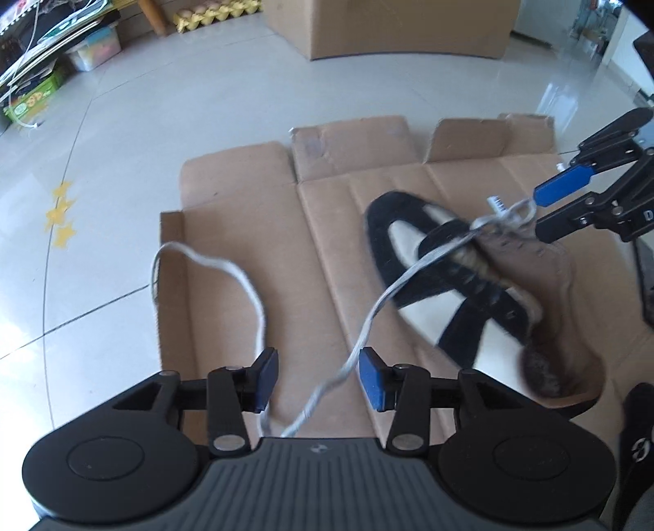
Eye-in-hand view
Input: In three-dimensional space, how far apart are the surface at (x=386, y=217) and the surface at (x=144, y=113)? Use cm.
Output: 46.8
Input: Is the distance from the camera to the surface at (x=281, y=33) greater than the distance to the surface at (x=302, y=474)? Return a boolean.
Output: True
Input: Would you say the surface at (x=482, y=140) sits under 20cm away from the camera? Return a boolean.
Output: False
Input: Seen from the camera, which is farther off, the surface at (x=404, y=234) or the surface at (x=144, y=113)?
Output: surface at (x=144, y=113)
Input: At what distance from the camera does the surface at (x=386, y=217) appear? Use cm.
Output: 23.7
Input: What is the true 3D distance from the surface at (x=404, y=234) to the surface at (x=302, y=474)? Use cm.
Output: 20.3
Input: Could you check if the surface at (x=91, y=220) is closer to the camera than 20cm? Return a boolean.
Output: False
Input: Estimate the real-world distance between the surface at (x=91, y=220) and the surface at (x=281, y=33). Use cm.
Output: 57.3
